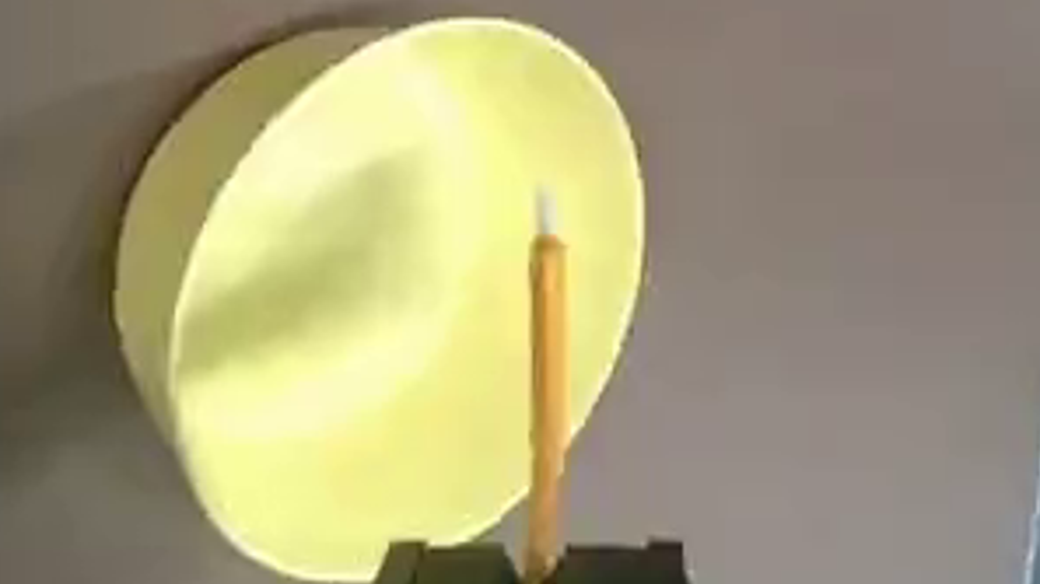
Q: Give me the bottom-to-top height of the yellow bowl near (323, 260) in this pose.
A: 4.6 cm
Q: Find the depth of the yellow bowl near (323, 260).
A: 30.5 cm
